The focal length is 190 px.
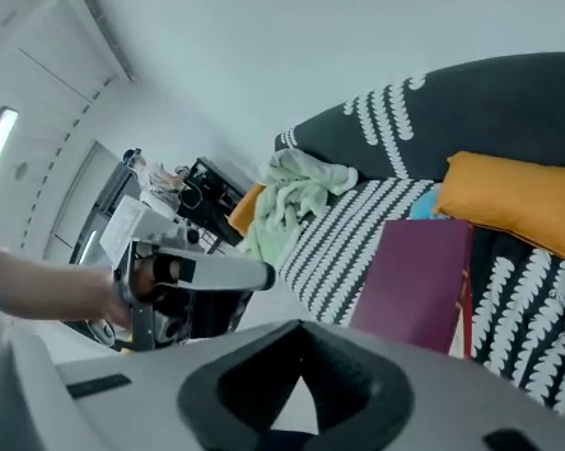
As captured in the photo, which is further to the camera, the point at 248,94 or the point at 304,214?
the point at 248,94

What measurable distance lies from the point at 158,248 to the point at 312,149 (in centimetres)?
89.7

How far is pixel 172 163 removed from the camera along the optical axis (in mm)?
2696

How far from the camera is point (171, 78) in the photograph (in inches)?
59.95

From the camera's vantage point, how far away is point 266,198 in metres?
1.009

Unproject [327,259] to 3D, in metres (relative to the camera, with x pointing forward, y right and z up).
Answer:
(0.627, 0.151, -0.116)

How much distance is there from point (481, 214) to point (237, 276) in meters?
0.458

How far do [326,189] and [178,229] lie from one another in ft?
2.398

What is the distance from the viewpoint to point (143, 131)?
2.383 metres

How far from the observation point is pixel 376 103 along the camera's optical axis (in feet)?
1.578

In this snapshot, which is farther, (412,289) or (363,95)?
(363,95)

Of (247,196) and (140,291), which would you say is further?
(247,196)

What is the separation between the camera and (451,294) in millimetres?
196

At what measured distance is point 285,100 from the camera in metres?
0.859

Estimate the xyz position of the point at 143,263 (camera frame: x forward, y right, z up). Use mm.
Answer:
(158, -130, -34)

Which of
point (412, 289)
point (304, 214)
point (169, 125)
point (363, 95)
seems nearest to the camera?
point (412, 289)

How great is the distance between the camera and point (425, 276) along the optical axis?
0.240 metres

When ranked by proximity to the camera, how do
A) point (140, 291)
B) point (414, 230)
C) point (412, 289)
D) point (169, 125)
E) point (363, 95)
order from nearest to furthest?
point (140, 291)
point (412, 289)
point (414, 230)
point (363, 95)
point (169, 125)

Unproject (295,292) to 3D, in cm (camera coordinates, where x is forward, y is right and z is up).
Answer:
(69.0, 4.7, -25.2)

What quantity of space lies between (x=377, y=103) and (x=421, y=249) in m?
0.463

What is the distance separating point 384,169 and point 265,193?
61.6 cm

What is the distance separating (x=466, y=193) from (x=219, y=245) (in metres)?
3.197

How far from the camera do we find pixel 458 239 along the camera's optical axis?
21.9 centimetres
